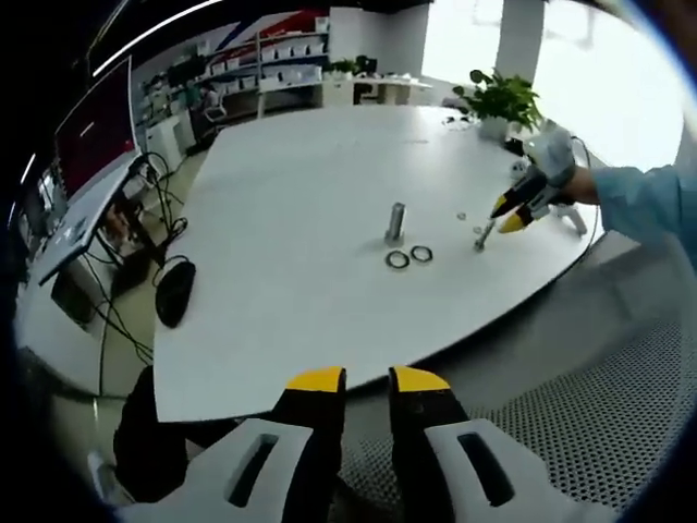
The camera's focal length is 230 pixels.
lens-to-point at x=290, y=93 distance: 378 cm
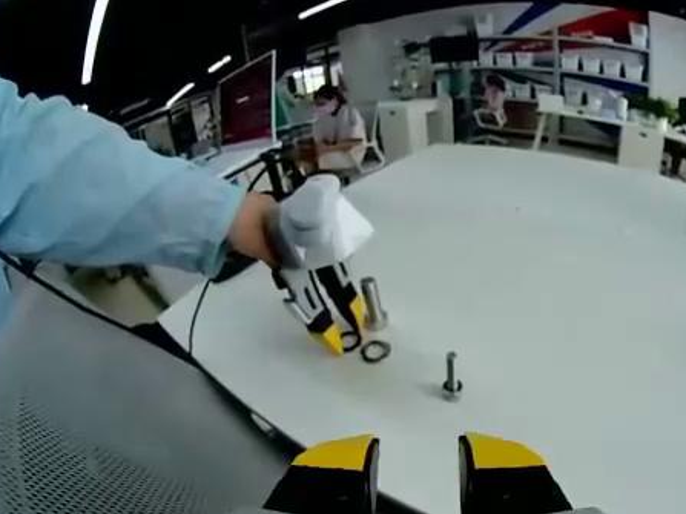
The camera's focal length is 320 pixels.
lens-to-point at x=407, y=89 distance: 471 cm
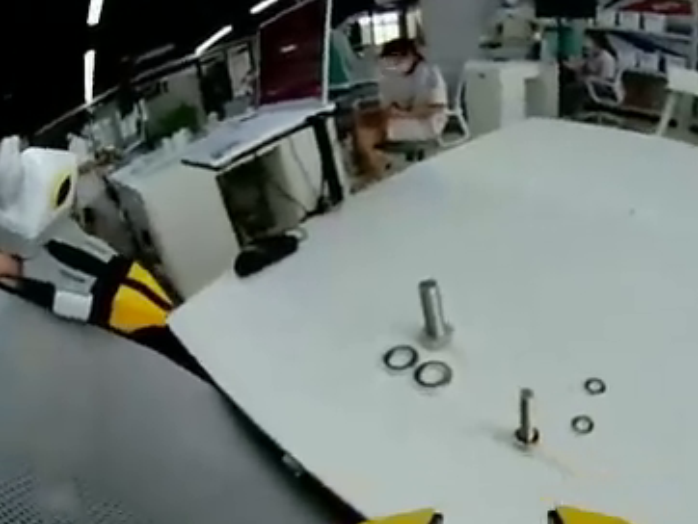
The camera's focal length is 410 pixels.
lens-to-point at x=648, y=218 distance: 50 cm
